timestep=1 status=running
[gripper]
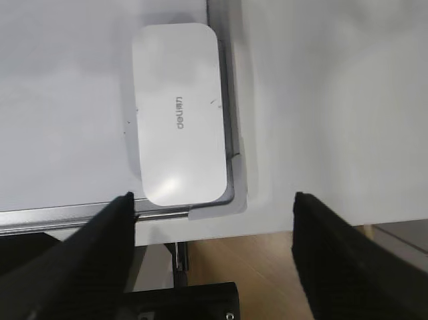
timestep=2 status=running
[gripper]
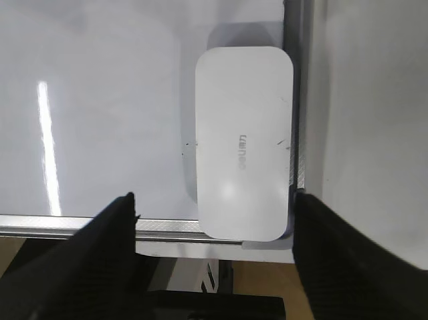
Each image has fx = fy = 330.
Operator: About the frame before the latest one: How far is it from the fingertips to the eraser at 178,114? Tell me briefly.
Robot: 4.9 inches, roughly.
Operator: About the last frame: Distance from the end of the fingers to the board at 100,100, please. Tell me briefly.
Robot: 6.6 inches from the fingertips.
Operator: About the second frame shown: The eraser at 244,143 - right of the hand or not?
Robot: Yes.
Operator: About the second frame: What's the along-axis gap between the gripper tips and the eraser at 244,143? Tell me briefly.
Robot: Something like 3.7 inches.
